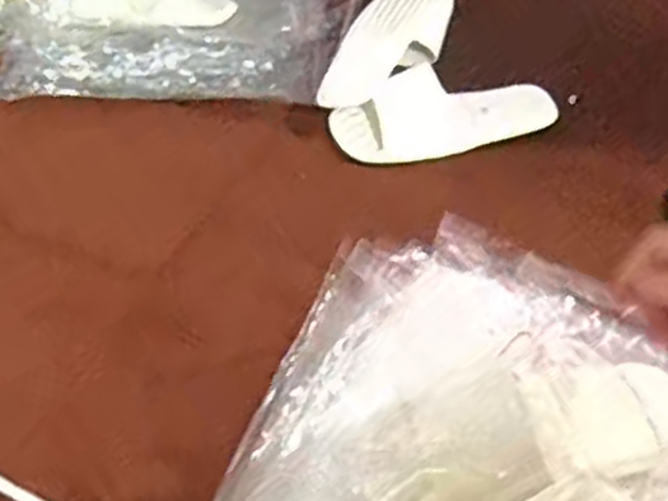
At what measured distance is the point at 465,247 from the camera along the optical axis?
0.711 meters

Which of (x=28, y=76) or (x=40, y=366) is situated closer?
(x=40, y=366)

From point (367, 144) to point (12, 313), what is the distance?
383 mm

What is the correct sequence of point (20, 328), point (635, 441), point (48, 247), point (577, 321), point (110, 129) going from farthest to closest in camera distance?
point (110, 129) > point (48, 247) > point (20, 328) > point (577, 321) > point (635, 441)

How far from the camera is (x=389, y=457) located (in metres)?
0.573

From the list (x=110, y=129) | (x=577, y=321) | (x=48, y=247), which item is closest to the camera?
(x=577, y=321)

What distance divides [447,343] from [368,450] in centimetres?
11.0

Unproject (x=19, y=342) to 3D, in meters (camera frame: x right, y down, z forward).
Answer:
(-0.275, 0.081, 0.748)

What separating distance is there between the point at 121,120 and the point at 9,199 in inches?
5.91

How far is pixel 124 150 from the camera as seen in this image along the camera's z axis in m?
0.949

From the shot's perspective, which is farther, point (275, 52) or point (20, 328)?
point (275, 52)

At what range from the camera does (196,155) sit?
3.062 ft

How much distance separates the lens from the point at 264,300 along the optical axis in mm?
781

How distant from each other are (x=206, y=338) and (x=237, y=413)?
8.0cm

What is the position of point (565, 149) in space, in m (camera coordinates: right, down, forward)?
(0.239, -0.105, 0.910)

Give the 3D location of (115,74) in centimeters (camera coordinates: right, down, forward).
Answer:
(-24.9, -20.0, 98.1)

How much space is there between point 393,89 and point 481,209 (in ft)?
0.512

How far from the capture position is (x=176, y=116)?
962mm

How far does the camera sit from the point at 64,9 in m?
1.053

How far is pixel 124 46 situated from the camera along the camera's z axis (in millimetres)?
996

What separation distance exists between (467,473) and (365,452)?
0.069 meters

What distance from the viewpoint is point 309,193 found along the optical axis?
0.853 meters
